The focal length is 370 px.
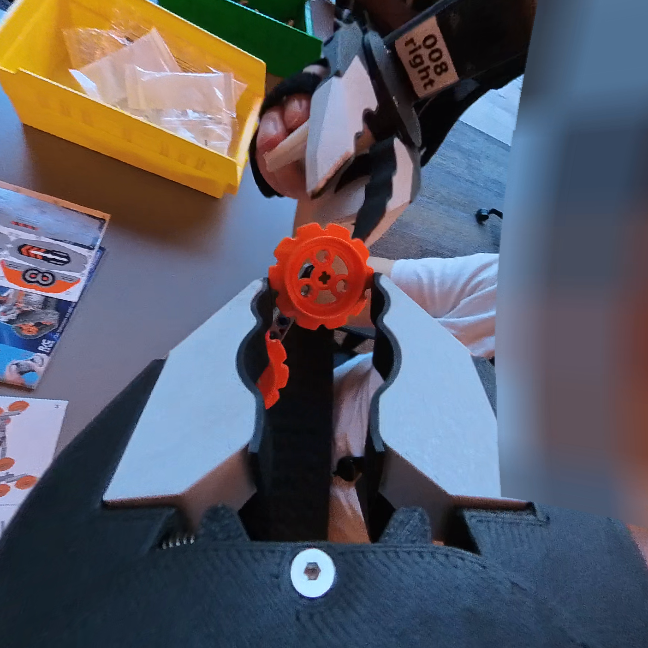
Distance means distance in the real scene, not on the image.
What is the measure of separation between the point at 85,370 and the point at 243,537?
451 mm

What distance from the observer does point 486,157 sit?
2.267 metres

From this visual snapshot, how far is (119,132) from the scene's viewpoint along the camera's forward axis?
0.462m

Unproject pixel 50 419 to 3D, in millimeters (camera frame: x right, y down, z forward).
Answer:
(-291, 101, 398)

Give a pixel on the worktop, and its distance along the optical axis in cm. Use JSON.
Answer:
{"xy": [168, 254], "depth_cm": 50.9}

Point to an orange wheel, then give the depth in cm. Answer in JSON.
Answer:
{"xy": [321, 276], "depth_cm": 14.0}

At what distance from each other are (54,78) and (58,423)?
47.3 cm

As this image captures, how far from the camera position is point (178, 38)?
0.529 metres

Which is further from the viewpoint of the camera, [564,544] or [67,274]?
[67,274]

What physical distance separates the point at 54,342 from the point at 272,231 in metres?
0.331

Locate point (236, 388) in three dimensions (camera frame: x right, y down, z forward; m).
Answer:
(-0.020, 0.014, 0.085)

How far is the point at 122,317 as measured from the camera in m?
0.460

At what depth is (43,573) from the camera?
2.16 inches

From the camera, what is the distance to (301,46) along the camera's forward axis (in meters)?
0.649

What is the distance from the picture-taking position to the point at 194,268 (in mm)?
519

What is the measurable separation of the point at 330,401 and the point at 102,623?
48.1 cm

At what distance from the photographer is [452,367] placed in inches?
3.57
